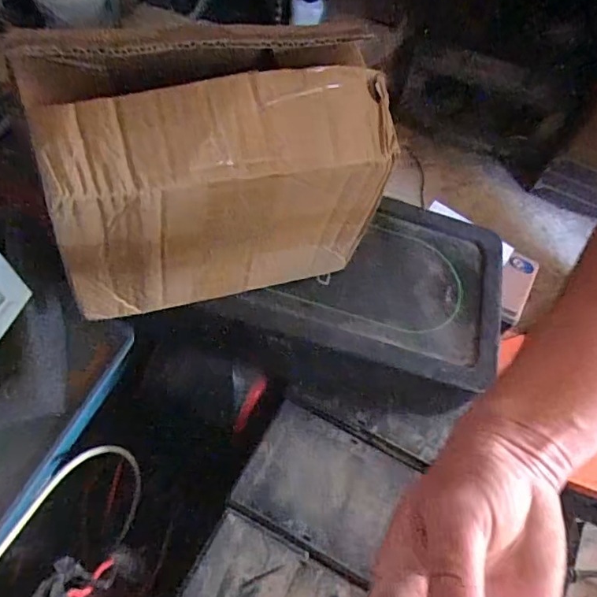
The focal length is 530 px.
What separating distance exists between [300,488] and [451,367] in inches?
6.45

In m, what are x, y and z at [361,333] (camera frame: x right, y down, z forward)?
(0.049, 0.027, 0.411)

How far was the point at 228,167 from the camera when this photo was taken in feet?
0.906

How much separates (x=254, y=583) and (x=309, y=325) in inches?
8.07

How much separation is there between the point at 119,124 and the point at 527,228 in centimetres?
90.3

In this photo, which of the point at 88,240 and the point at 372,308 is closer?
the point at 88,240

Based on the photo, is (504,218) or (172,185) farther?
(504,218)

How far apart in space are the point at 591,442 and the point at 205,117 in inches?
10.09

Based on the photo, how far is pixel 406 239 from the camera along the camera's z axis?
18.27 inches

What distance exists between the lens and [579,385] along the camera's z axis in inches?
10.82

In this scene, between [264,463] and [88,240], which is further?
[264,463]

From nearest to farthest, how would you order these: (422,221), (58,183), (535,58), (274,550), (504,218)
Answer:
1. (58,183)
2. (274,550)
3. (422,221)
4. (535,58)
5. (504,218)

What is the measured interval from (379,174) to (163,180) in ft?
0.424

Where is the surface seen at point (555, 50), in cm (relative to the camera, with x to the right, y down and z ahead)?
(41.0, -39.5, 85.4)

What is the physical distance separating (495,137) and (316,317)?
29.86 inches

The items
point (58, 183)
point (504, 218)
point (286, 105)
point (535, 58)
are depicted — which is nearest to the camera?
point (58, 183)

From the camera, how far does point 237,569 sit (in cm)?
41.5

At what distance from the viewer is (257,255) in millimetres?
370

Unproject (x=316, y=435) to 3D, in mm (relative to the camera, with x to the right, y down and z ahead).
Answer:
(16, 121, 470)

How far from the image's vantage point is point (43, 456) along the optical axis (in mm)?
371

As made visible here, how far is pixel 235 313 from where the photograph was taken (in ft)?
1.299

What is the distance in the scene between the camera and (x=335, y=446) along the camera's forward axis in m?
0.468

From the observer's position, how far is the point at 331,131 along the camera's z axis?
297 mm
